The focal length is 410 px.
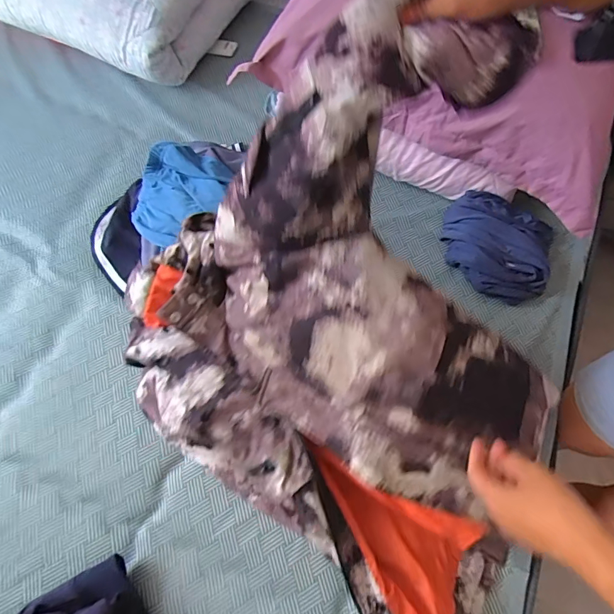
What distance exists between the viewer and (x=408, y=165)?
2.612ft

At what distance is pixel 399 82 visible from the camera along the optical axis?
35.9cm

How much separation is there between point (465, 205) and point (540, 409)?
407mm

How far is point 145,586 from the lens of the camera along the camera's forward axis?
0.687 meters

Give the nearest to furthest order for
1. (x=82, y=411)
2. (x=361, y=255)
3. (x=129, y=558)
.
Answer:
(x=361, y=255), (x=129, y=558), (x=82, y=411)

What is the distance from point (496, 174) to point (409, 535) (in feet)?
2.054

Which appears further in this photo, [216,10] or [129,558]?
[216,10]

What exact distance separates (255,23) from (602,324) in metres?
1.469

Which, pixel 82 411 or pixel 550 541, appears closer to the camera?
pixel 550 541

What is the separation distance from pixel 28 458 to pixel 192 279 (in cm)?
45.0

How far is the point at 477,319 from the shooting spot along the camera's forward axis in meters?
0.768

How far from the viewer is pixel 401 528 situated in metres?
0.616

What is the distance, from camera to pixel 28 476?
74.1 centimetres

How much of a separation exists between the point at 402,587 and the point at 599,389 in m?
0.385

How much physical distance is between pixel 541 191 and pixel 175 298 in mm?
662

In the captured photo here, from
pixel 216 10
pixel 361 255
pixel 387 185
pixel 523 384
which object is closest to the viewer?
pixel 361 255

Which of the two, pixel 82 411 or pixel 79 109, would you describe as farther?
pixel 79 109

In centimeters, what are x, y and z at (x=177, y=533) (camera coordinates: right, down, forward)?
(-20.1, 35.2, 70.7)

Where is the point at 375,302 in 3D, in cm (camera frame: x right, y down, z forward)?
(8.3, -0.7, 47.4)

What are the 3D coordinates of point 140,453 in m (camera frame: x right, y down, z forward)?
(-0.277, 0.243, 0.745)

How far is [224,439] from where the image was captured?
61.8cm

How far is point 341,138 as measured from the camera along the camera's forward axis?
370mm

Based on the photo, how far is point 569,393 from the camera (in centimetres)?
70.4
